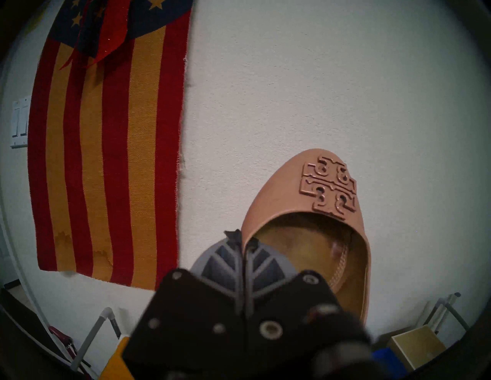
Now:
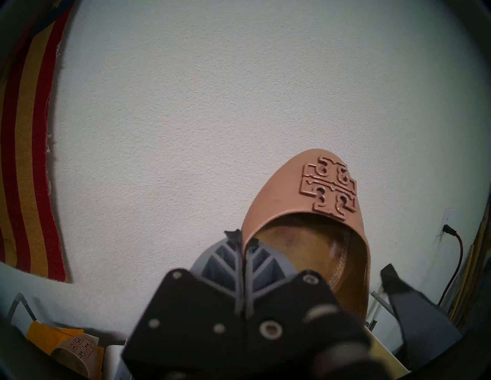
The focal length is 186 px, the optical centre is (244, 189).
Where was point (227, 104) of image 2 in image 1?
[354, 129]
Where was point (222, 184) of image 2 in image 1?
hidden
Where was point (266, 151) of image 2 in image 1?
[383, 174]
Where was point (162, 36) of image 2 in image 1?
[297, 63]
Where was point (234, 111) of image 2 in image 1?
[359, 136]
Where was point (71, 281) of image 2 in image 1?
hidden
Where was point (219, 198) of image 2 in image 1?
hidden
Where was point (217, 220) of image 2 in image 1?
hidden
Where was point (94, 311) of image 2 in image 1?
hidden
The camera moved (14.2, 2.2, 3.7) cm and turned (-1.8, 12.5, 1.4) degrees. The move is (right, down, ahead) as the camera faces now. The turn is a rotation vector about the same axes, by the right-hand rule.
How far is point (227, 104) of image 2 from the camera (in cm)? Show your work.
Same point in image 1: (354, 129)
Lens distortion: too large to triangulate
Depth by eye: about 29.5 cm
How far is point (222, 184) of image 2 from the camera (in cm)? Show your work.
Same point in image 1: hidden, so can't triangulate
Depth by eye: about 32.8 cm
